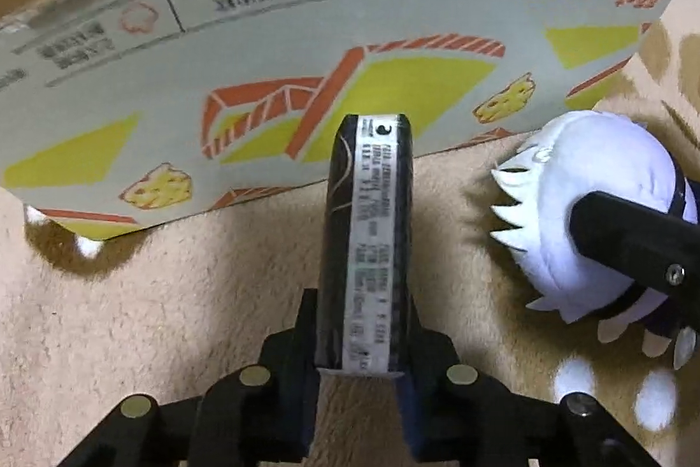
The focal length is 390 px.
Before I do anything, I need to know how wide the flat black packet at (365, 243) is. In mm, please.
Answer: 20 mm, roughly.
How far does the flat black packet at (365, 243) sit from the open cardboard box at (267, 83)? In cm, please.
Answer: Somewhere around 4.5 cm.
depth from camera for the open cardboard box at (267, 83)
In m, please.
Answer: Looks like 0.092 m.
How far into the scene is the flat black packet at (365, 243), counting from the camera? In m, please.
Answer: The depth is 0.086 m.
